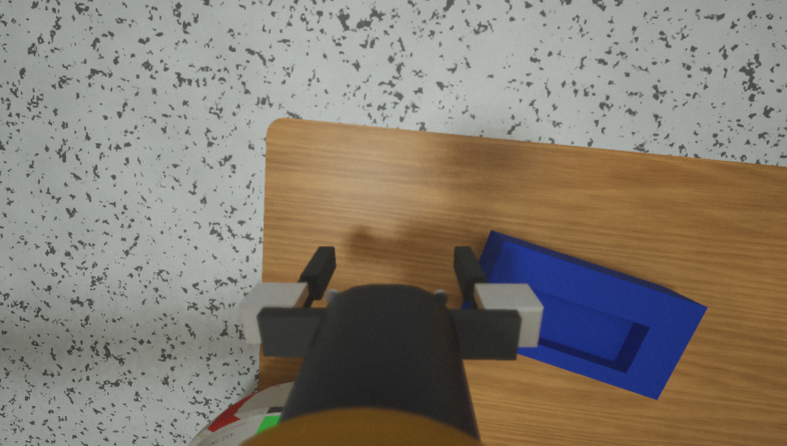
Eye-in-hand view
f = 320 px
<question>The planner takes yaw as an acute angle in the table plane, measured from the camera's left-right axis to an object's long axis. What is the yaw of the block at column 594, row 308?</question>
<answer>18 deg.</answer>
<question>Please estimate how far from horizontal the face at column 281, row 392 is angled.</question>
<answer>79 deg.</answer>
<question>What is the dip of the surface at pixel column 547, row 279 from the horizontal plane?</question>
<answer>0 deg.</answer>
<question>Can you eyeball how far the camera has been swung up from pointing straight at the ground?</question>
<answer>10 deg.</answer>
